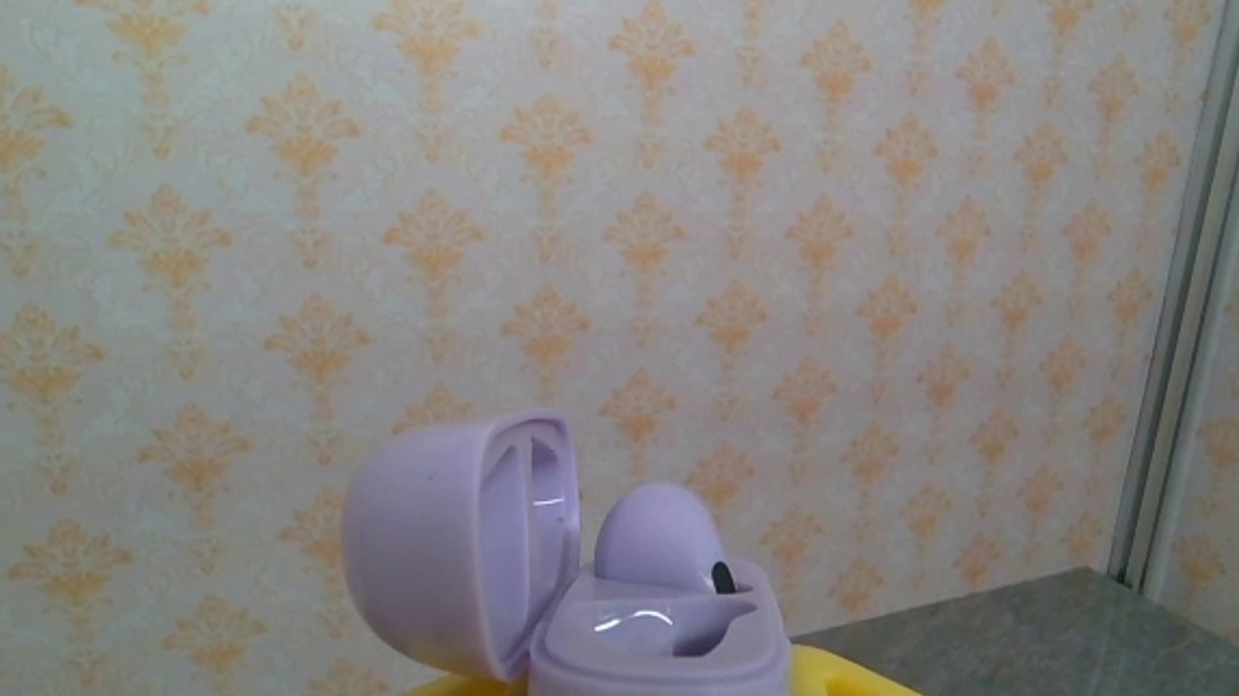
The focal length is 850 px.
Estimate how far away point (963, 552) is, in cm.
80.0
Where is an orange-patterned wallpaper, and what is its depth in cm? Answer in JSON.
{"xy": [779, 169], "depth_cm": 61.1}
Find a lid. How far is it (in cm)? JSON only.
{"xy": [461, 513], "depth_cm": 6.2}
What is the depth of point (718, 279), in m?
0.615
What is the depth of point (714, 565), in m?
0.084
